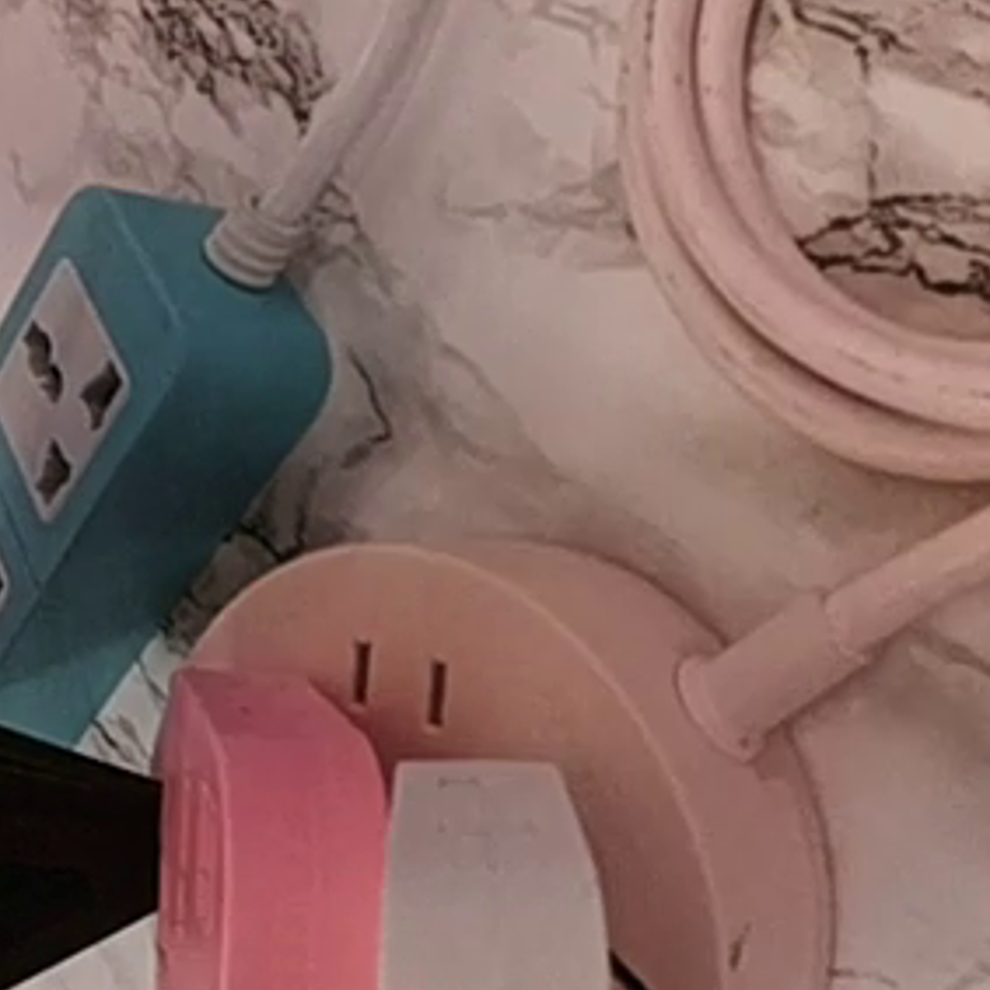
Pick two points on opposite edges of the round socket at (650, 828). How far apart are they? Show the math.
True size ~ 8.0 cm
Opposite edges: (348, 551), (825, 988)
Size in pixels = sqrt((825 - 348)**2 + (988 - 551)**2) = 647 px
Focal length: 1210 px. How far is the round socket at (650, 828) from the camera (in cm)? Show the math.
Distance = focal length * true size / size in pixels = 1210 * 8.0 / 647 = 15.0 cm
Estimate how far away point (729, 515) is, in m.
0.15
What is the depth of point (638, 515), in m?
0.16
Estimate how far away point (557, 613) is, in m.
0.13
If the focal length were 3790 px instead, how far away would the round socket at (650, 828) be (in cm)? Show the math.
Distance = focal length * true size / size in pixels = 3790 * 8.0 / 647 = 46.9 cm
